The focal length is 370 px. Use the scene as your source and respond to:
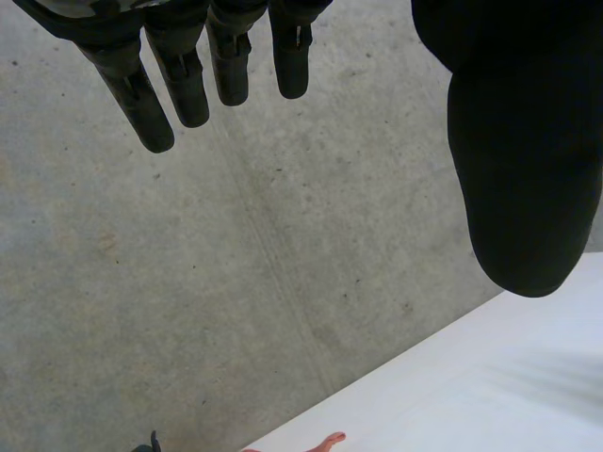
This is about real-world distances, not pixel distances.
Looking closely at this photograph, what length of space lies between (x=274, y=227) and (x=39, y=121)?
0.429m

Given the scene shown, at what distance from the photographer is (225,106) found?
69.4 cm

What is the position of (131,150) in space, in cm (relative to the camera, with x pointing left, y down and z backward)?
(29.7, -13.7, -63.9)

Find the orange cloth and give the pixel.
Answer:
(328, 442)

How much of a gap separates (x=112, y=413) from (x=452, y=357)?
56.2 centimetres

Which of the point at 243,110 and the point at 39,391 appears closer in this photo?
the point at 39,391

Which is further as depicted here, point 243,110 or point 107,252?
point 243,110

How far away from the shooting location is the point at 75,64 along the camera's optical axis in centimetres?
62.9

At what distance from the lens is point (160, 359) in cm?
61.1

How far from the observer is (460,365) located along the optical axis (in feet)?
1.914

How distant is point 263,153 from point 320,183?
0.126 meters

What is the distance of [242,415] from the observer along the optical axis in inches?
25.01

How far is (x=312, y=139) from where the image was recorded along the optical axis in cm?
73.9

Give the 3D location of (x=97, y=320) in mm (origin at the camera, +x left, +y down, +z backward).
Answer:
(330, 148, -592)

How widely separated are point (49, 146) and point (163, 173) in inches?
7.16

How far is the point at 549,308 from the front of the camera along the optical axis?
64.2 cm

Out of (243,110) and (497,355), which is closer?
(497,355)

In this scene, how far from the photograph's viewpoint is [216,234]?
0.662 metres
